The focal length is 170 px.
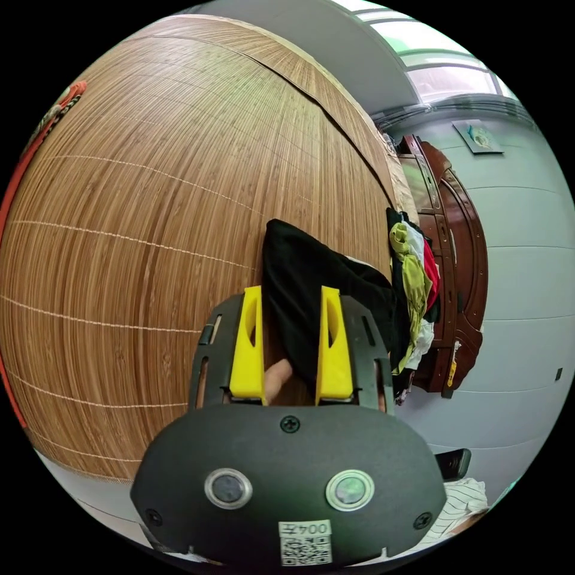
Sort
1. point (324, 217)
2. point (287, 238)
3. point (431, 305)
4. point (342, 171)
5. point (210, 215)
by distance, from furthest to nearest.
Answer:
point (431, 305)
point (342, 171)
point (324, 217)
point (287, 238)
point (210, 215)

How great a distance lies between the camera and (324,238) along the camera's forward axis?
0.298 meters

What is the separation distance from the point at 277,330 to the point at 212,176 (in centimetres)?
20.5

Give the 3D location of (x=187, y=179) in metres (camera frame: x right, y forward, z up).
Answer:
(-0.109, 0.135, 0.119)

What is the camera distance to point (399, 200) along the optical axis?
0.925 meters

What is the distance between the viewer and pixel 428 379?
0.970 metres

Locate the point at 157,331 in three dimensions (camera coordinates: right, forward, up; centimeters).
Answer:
(-11.8, 12.1, -3.4)

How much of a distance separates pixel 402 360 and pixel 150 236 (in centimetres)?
96.0

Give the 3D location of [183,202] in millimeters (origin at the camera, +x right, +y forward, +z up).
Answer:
(-107, 136, 91)

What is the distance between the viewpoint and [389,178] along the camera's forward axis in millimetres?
858

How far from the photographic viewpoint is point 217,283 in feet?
0.542

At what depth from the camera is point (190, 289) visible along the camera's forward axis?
0.476ft

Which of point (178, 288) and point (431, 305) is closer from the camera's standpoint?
point (178, 288)

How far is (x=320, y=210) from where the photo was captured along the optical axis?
0.961 feet

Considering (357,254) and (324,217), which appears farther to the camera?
(357,254)

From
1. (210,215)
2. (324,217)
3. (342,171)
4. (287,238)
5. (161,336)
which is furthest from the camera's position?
(342,171)

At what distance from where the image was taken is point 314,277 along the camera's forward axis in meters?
0.232

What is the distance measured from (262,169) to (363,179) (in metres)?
0.464

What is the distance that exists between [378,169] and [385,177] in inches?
6.52

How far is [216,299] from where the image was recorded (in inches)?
6.45

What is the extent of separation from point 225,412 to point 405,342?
86.2 centimetres

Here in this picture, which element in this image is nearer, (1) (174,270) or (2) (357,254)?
(1) (174,270)

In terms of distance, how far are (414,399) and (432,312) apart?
3.153ft
